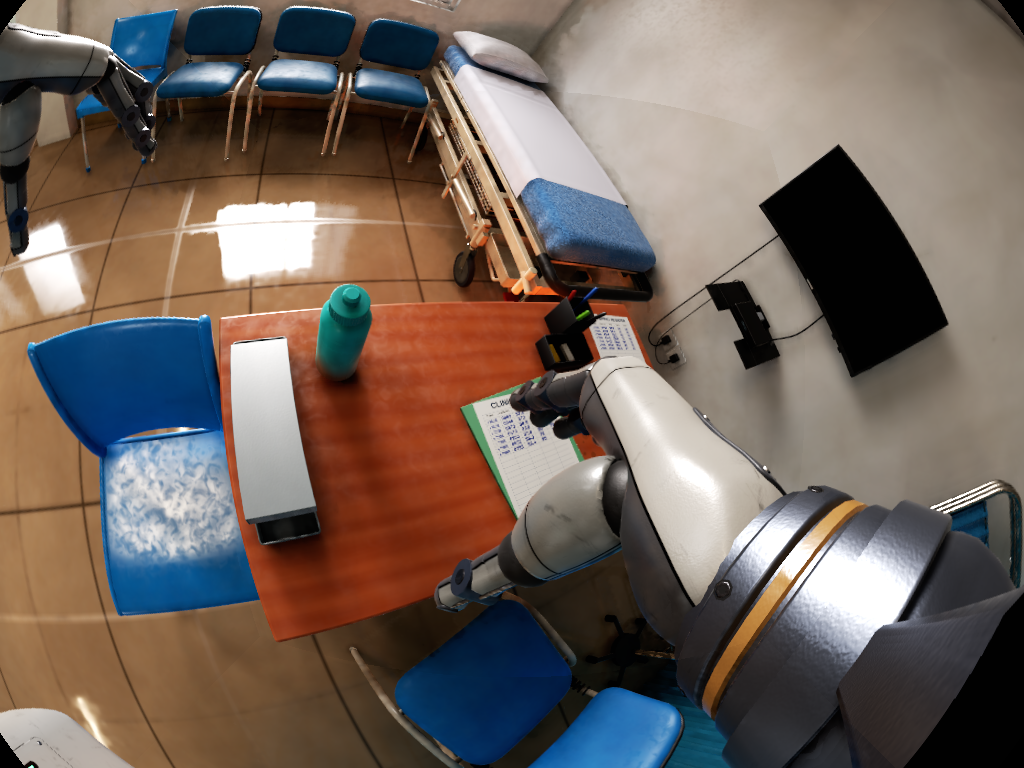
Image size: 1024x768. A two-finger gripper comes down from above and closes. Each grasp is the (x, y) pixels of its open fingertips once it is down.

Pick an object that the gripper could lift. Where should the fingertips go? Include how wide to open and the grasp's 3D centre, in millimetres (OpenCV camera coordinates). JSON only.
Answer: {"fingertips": [[330, 287], [373, 321]], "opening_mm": 87, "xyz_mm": [-239, -119, 514]}

